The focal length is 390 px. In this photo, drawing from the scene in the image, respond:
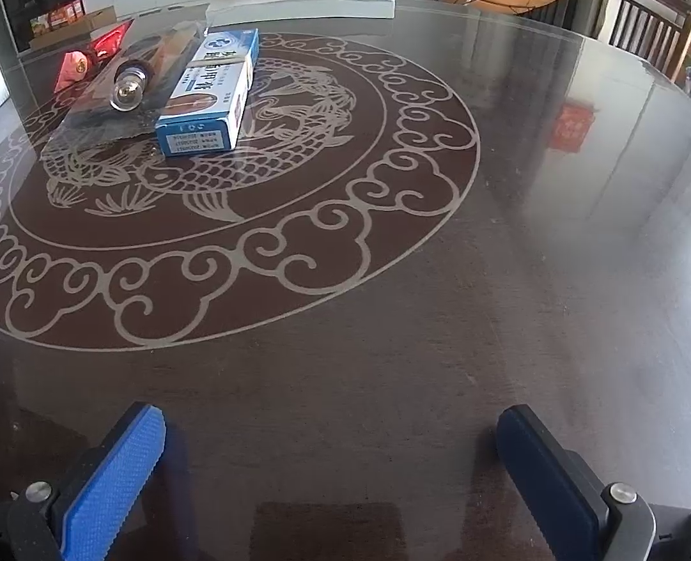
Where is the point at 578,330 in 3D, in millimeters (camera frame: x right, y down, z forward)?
(93, 19, 136)

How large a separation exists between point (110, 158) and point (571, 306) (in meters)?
0.251

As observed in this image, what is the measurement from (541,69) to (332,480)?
386mm

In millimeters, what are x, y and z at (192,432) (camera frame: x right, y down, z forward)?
(-47, 47, 109)

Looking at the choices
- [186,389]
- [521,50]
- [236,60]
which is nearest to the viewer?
[186,389]

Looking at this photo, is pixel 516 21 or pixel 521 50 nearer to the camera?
pixel 521 50

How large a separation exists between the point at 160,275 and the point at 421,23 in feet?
1.266

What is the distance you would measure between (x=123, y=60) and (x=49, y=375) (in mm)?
293

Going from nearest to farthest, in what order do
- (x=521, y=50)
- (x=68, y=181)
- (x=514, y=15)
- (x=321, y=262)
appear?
(x=321, y=262) < (x=68, y=181) < (x=521, y=50) < (x=514, y=15)

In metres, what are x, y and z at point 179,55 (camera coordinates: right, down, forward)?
(-0.135, -0.190, 0.269)

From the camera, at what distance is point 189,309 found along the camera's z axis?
136 mm

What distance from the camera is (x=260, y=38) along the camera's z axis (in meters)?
0.314

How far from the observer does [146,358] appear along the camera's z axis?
0.123 m

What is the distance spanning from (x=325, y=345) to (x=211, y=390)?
40mm

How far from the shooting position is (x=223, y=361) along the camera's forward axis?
12.4 centimetres

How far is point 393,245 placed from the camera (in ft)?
0.518

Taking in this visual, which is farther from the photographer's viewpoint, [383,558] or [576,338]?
[576,338]

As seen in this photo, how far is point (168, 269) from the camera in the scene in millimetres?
147

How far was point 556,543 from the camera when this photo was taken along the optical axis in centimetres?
6.5

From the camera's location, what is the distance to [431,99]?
0.240 metres

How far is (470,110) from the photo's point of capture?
0.770 ft

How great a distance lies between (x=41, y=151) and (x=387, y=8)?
0.366 m
